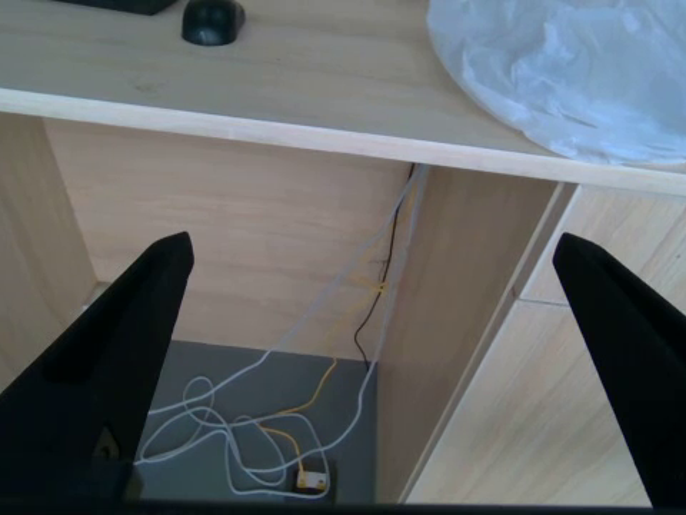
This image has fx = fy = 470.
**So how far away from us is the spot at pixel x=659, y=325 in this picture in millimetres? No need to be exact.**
99 millimeters.

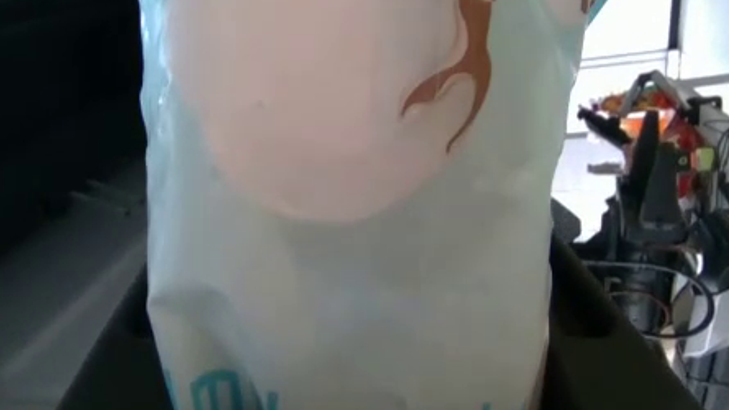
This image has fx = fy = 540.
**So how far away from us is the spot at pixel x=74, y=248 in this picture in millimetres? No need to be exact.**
3350 millimeters.

